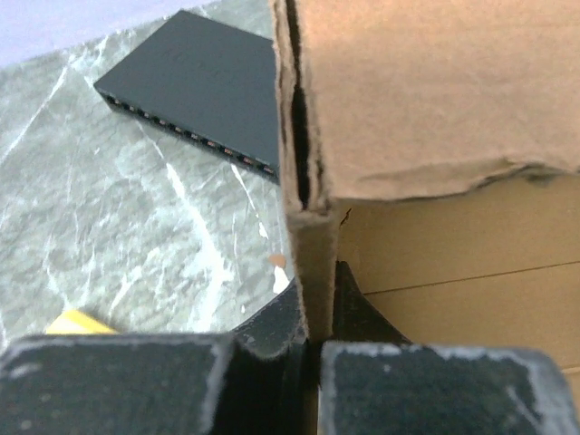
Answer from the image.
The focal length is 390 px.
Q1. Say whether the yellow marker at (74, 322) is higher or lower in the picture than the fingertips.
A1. lower

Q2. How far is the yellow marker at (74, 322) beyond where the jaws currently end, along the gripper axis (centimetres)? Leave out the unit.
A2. 0.6

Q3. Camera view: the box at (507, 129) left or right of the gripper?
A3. right

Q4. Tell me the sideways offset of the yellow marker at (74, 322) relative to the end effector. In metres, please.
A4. left by 0.139

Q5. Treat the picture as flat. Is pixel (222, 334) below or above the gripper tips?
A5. below

